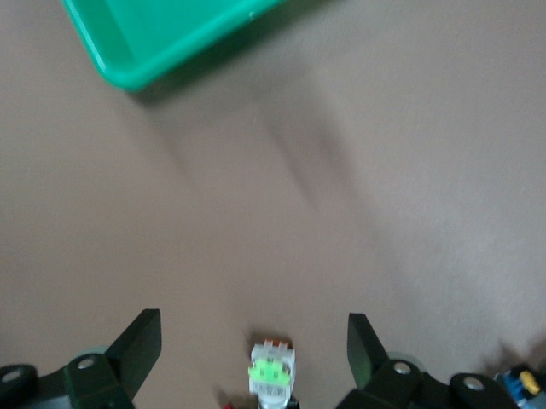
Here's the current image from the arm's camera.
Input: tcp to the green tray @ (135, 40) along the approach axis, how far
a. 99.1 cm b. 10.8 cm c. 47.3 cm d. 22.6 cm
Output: b
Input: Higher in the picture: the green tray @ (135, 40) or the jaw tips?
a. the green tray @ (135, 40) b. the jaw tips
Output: a
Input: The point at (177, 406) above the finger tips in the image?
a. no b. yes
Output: a
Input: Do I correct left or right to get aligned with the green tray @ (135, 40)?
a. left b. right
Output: a
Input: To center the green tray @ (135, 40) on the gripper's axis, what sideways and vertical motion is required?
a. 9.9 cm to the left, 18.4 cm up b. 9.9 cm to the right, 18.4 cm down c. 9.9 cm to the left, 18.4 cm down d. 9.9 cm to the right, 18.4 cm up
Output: a
